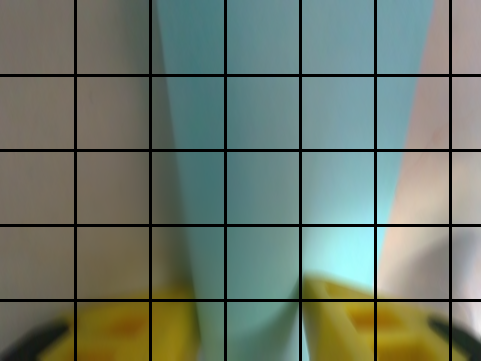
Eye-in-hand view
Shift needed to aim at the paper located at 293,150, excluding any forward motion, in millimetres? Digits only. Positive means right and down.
(+13, -44)
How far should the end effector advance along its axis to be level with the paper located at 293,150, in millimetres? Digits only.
7
